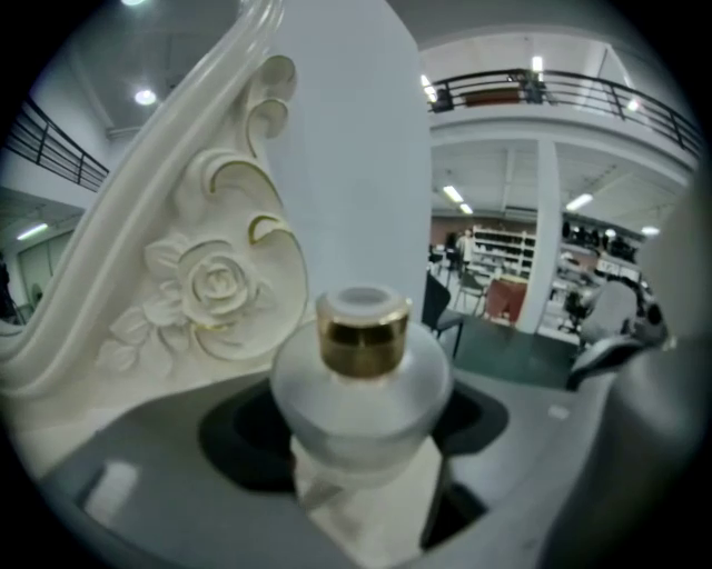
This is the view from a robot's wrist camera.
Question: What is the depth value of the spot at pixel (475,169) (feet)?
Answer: 7.8

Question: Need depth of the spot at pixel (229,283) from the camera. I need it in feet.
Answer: 0.4

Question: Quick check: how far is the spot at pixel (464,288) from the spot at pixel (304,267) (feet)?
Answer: 10.3

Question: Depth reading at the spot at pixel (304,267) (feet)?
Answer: 0.5

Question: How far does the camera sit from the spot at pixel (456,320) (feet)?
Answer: 3.7

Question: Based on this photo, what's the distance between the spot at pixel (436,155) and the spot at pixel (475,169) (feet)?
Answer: 3.1

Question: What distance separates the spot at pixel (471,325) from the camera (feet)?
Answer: 6.8

